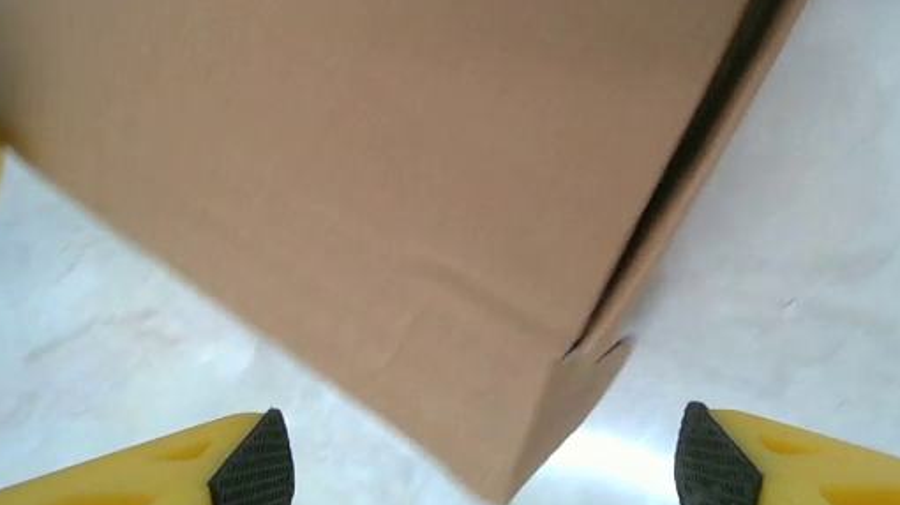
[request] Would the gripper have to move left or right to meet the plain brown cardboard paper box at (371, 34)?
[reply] Relative to the end effector, the plain brown cardboard paper box at (371, 34) falls on the left.
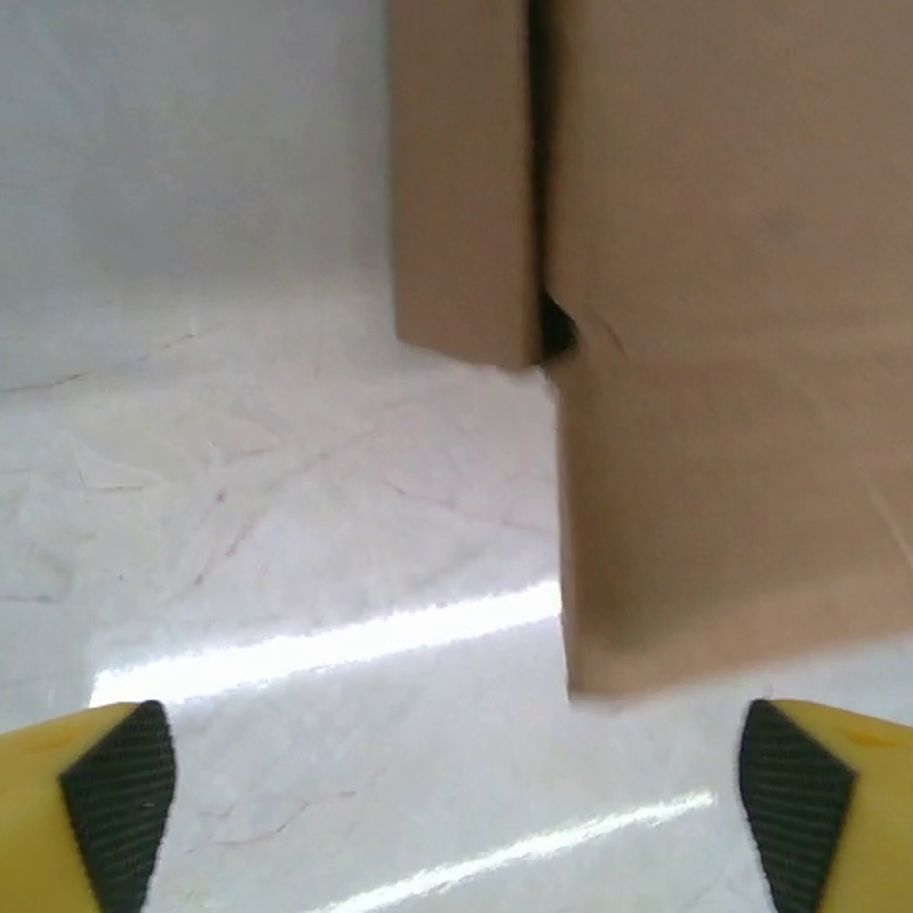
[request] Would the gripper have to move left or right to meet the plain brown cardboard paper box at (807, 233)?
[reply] Relative to the end effector, the plain brown cardboard paper box at (807, 233) falls on the right.
